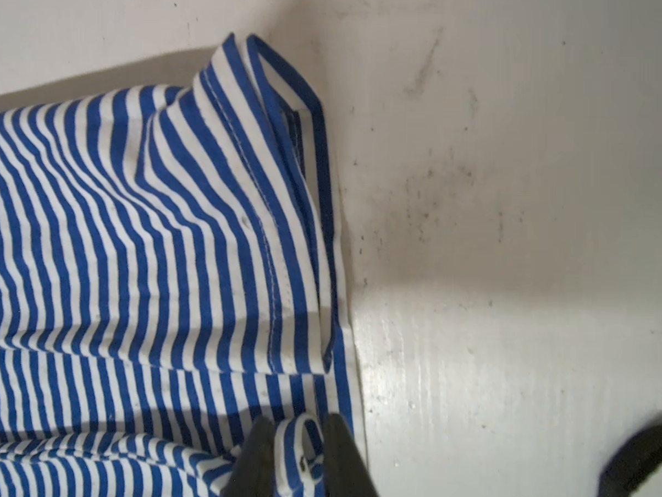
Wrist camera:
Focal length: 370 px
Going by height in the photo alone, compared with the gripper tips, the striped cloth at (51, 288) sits higher.
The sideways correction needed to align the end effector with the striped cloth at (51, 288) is 10 cm to the left.
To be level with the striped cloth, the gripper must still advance 7 cm.
